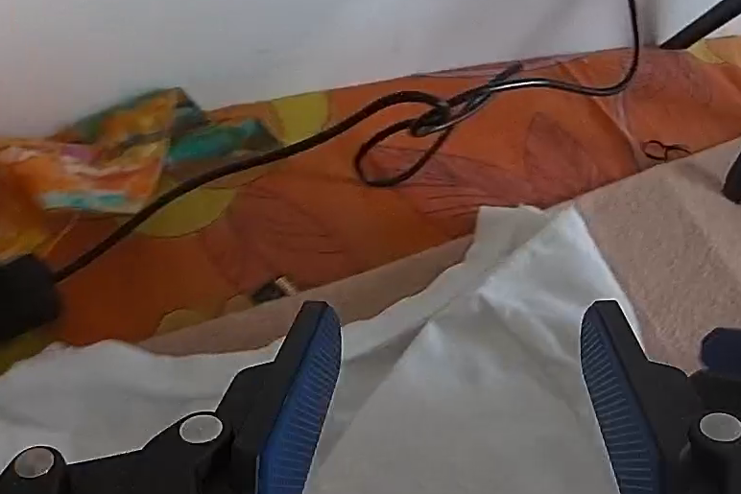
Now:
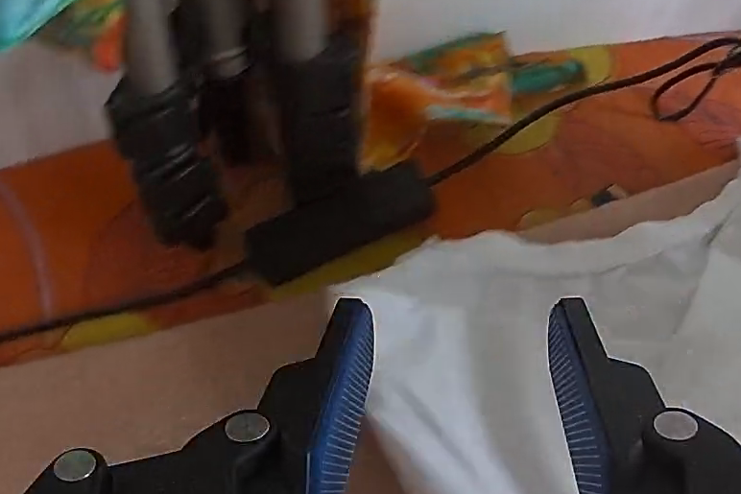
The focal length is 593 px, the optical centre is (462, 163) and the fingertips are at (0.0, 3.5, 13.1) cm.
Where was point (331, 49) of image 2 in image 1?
out of view
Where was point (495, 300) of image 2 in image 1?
[101, 421]
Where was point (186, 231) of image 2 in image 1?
out of view
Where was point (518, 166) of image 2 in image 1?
[173, 252]
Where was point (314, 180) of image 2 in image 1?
out of view
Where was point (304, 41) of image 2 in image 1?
out of view
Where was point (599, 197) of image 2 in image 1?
[262, 292]
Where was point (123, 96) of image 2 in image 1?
out of view
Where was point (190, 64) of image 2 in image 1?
out of view
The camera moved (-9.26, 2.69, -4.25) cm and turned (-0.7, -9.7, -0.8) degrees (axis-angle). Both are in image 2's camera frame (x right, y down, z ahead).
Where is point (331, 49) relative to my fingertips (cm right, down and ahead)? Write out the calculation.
Match in image 1: out of view, so can't triangulate
Depth ~ 17.2 cm
Right of the camera = (x - centre x) * depth / focal length = (331 - 462) * 17.2 / 593 = -3.8 cm
Down from the camera = (y - centre y) * depth / focal length = (49 - 163) * 17.2 / 593 = -3.3 cm
Offset = (right, down, depth) - fingertips = (-3.8, -3.3, 17.2) - (0.0, 3.5, 13.1) = (-3.8, -6.8, 4.1) cm
Between the fingers? no
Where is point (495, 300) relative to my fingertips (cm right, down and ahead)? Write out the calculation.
Match in image 1: (101, 421)
Lens distortion: too large to triangulate
Depth ~ 19.7 cm
Right of the camera = (x - centre x) * depth / focal length = (495 - 462) * 19.7 / 593 = 1.1 cm
Down from the camera = (y - centre y) * depth / focal length = (300 - 163) * 19.7 / 593 = 4.6 cm
Offset = (right, down, depth) - fingertips = (1.1, 4.6, 19.7) - (0.0, 3.5, 13.1) = (1.1, 1.1, 6.6) cm
Between the fingers? no
